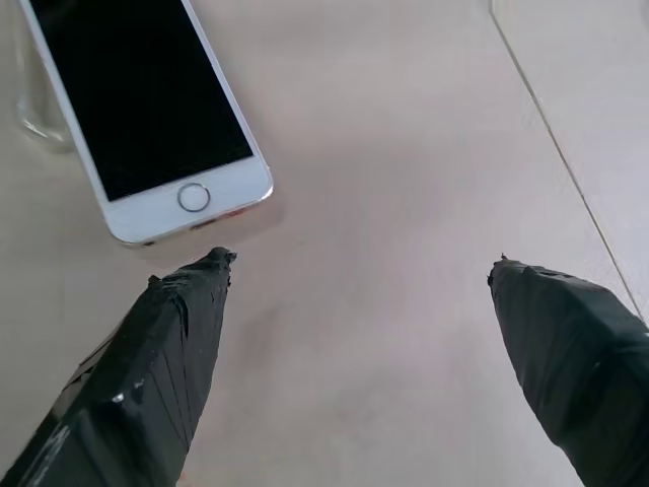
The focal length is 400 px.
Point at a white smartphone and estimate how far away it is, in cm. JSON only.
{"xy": [167, 147], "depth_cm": 13.8}
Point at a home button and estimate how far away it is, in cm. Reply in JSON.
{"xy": [193, 195], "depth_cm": 13.7}
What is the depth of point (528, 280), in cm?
8.3
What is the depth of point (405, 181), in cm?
17.7
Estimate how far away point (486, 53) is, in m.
0.211
